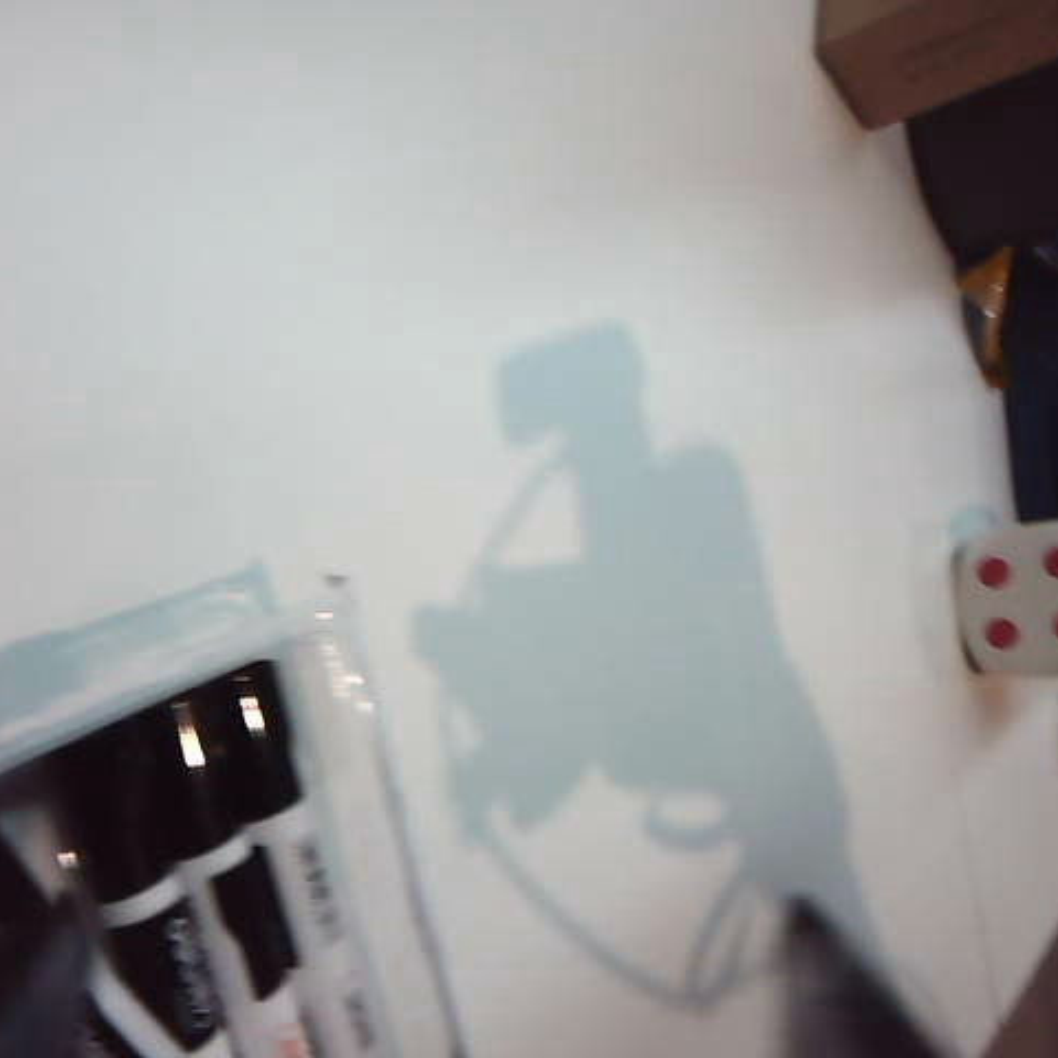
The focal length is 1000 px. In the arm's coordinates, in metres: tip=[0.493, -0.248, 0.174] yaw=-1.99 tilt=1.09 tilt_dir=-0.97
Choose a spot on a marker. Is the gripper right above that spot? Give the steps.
Marker: at (228, 876)
Where the gripper would land: (13, 906)
Gap right in the image ≈ 0.040 m
Gap up in the image ≈ 0.006 m
Image right, in the arm's axes = (cos(yaw), sin(yaw)) = (cos(-1.99), sin(-1.99)) = (-0.407, -0.913)
Image up, in the arm's axes = (-sin(yaw), cos(yaw)) = (0.913, -0.407)
Move = gap right · image right + gap up · image up = 0.040 · (-0.407, -0.913) + 0.006 · (0.913, -0.407) = (-0.011, -0.039) m
Target = tip + move = (0.493, -0.248) + (-0.011, -0.039) = (0.482, -0.287) m
Distance to move = √((-0.011)² + (-0.039)²) = 0.041 m
Lined up (within 0.02 m)? 0.041 ≥ 0.02, so no
